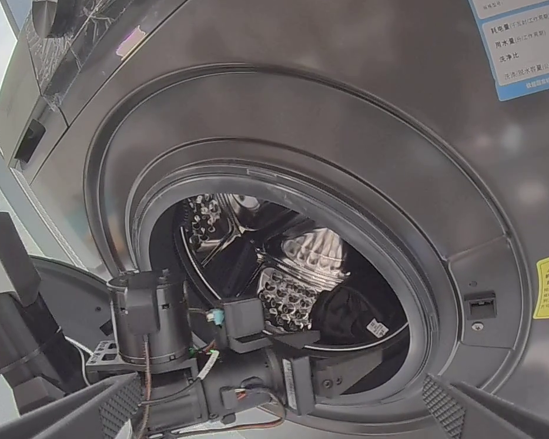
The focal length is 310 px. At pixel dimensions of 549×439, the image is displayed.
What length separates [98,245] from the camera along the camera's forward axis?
0.361 meters

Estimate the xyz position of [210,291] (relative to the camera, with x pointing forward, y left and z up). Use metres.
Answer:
(0.440, 0.095, -0.106)

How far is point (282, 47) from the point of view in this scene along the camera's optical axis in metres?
0.146

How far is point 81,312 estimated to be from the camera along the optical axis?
337mm

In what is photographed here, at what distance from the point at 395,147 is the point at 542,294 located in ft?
0.447

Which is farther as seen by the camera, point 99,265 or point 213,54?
point 99,265

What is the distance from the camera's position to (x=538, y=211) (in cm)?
13.3

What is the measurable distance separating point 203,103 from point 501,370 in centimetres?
30.9

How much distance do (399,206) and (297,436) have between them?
0.462 metres

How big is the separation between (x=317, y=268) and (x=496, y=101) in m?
0.516

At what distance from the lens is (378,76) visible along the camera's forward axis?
136mm

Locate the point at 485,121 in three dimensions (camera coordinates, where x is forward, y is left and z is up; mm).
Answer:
(125, -101, 47)

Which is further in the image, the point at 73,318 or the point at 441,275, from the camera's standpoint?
the point at 73,318

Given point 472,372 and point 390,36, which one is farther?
point 472,372

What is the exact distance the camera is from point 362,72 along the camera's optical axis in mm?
137

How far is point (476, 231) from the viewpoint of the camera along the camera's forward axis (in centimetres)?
16.0

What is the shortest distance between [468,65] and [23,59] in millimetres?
372

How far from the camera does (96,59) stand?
191 millimetres

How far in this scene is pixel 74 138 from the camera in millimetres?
257

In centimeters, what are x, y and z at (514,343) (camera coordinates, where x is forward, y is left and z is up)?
(18.3, -18.0, -9.2)

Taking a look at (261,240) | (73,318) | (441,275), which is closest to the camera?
(441,275)

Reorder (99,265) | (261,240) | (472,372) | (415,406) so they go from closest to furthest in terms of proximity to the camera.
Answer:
(472,372) < (415,406) < (99,265) < (261,240)

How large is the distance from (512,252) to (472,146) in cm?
7.3
